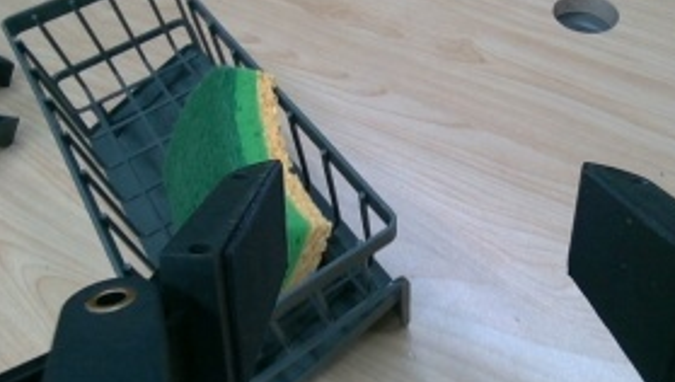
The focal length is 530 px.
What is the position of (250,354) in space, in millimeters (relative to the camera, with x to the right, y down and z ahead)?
(-13, 25, 81)

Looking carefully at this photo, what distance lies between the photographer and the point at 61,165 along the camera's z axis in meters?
0.366

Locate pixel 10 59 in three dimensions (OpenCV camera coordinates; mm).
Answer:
(-259, -106, 440)

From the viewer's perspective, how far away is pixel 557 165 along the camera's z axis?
12.36 inches

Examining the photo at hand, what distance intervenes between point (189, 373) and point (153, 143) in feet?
0.800

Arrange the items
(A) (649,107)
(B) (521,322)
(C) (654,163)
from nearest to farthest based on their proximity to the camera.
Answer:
(B) (521,322)
(C) (654,163)
(A) (649,107)

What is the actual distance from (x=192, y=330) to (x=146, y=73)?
374mm

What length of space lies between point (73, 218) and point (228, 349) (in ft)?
0.990

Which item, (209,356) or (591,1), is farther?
(591,1)

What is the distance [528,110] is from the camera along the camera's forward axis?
343 millimetres

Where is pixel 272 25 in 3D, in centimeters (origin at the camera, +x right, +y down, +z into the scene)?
(-5.1, -13.3, 42.6)

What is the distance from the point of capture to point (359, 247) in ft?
0.595

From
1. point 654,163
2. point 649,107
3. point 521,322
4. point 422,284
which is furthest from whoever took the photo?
point 649,107

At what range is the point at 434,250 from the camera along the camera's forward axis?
0.292m

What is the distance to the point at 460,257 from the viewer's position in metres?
0.287

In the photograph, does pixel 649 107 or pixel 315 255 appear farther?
pixel 649 107

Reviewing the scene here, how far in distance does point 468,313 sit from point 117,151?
233 mm

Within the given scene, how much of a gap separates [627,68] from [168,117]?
0.313 metres

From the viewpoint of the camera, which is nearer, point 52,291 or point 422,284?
point 422,284

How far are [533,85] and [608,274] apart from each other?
0.297 m

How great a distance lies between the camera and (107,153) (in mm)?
342

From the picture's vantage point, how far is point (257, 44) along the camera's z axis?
0.413m

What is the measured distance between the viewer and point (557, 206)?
29.7cm
